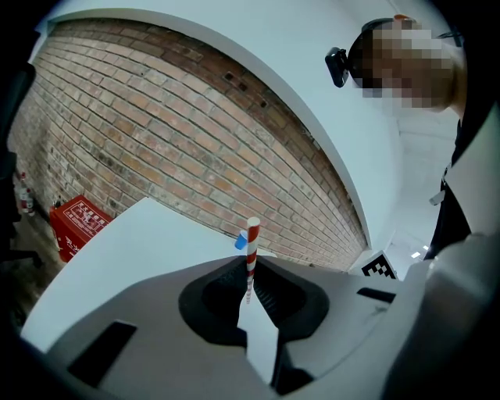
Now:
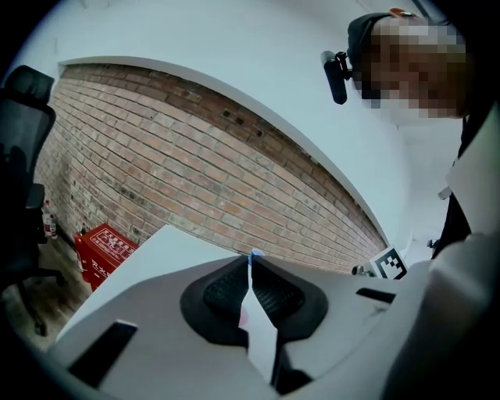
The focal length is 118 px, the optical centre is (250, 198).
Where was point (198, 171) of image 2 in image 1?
[187, 137]
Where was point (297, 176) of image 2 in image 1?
[296, 159]
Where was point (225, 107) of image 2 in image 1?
[228, 70]
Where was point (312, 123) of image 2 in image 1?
[323, 104]
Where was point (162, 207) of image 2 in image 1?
[142, 176]
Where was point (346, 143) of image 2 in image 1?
[352, 133]
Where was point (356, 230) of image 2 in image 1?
[343, 224]
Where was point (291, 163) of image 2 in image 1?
[293, 143]
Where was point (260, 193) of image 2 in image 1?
[255, 170]
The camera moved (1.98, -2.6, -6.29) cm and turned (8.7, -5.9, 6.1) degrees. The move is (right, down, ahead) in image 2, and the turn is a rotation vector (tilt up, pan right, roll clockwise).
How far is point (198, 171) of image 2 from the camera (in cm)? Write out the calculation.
Match in image 1: (187, 137)
Lens distortion: too large to triangulate
Estimated depth ≈ 54.1 cm
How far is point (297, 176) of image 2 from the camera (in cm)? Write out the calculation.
Match in image 1: (296, 159)
Lens distortion: small
Without the rotation = (296, 159) rotated by (-8.7, 5.9, -6.1) degrees = (305, 172)
Shift in x = 305 - 297 = 8 px, too small to triangulate
Estimated depth ≈ 67.4 cm
